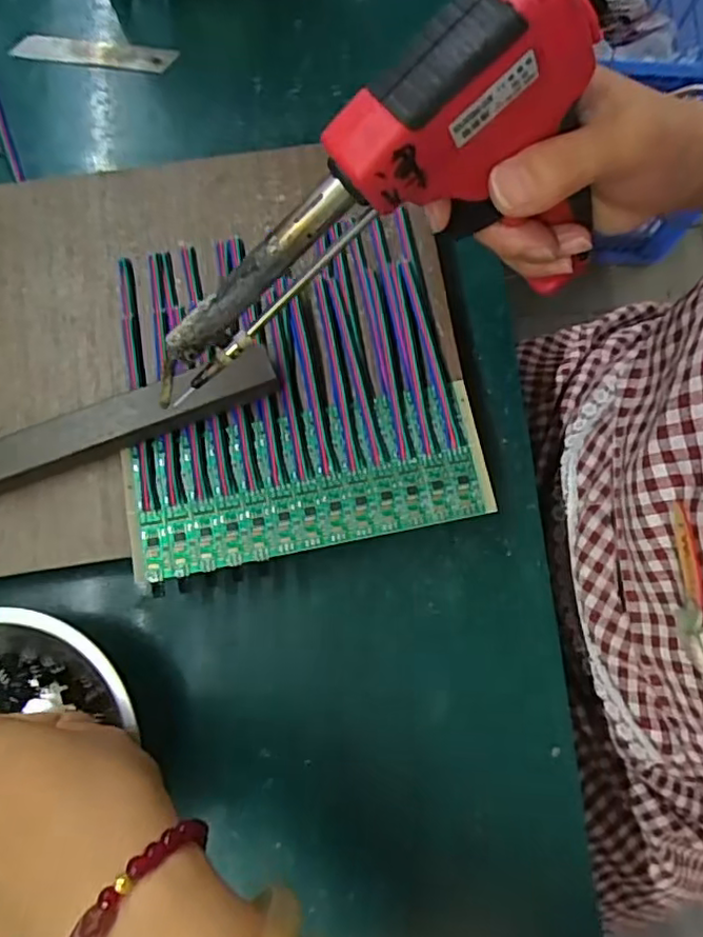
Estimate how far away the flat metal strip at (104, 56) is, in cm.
39.5
